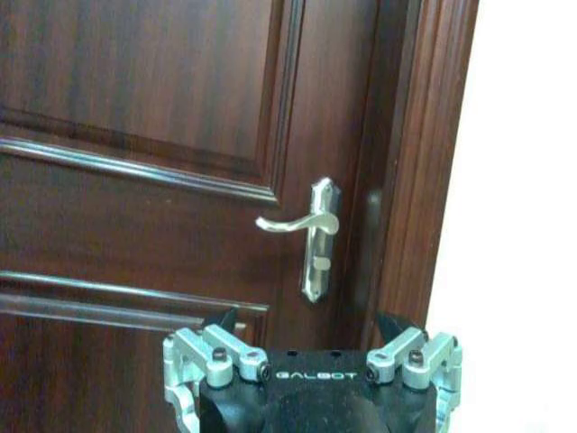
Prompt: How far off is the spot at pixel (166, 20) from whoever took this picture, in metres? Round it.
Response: Around 0.40m.

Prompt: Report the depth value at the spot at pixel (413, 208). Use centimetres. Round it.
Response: It's roughly 36cm from the lens.

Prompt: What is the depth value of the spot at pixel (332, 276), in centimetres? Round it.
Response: Roughly 45cm from the viewpoint.

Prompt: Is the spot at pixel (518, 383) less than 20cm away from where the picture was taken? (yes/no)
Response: no

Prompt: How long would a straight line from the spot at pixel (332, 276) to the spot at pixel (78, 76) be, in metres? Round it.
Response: It's about 0.41m.

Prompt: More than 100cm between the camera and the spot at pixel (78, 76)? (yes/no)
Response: no

